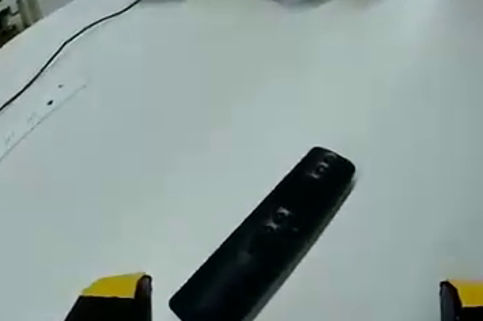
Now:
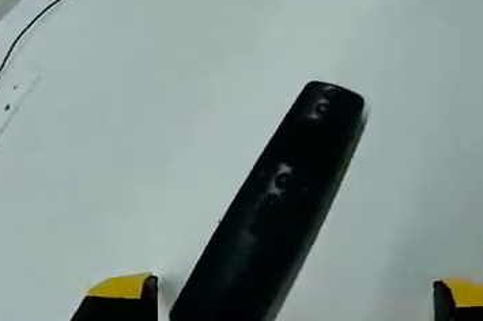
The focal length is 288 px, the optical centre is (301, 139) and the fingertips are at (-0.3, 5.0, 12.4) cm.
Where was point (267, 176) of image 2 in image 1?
[267, 214]
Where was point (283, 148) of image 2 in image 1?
[284, 195]
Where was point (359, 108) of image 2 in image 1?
[351, 173]
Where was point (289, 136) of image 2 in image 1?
[290, 187]
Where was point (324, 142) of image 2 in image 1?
[318, 194]
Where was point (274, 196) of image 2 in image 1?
[270, 228]
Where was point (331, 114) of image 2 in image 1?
[327, 175]
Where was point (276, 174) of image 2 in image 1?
[275, 213]
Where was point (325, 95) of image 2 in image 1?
[325, 160]
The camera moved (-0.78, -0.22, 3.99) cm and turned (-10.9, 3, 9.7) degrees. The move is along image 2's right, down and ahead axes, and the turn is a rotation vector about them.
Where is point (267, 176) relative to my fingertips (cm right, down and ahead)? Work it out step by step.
Same point in image 1: (267, 214)
Lens distortion: too large to triangulate
Depth by eye ≈ 13.6 cm
Right of the camera = (x − centre x) × depth ÷ focal length = (267 − 301) × 13.6 ÷ 288 = -1.6 cm
Down from the camera = (y − centre y) × depth ÷ focal length = (176 − 139) × 13.6 ÷ 288 = 1.7 cm
Offset = (right, down, depth) − fingertips = (-1.6, 1.7, 13.6) − (-0.3, 5.0, 12.4) = (-1.3, -3.3, 1.2) cm
If I closed now, would that point be between the fingertips? no
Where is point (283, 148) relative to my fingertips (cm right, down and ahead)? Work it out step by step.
Same point in image 1: (284, 195)
Lens distortion: small
Corrected for the turn = (284, 195) rotated by (10.9, -3, -9.7) degrees = (274, 143)
Parallax in x = 274 − 283 = -9 px, too small to triangulate
Depth by eye ≈ 14.4 cm
Right of the camera = (x − centre x) × depth ÷ focal length = (283 − 301) × 14.4 ÷ 288 = -0.9 cm
Down from the camera = (y − centre y) × depth ÷ focal length = (148 − 139) × 14.4 ÷ 288 = 0.4 cm
Offset = (right, down, depth) − fingertips = (-0.9, 0.4, 14.4) − (-0.3, 5.0, 12.4) = (-0.6, -4.6, 2.0) cm
If I closed now, would that point be between the fingertips? no
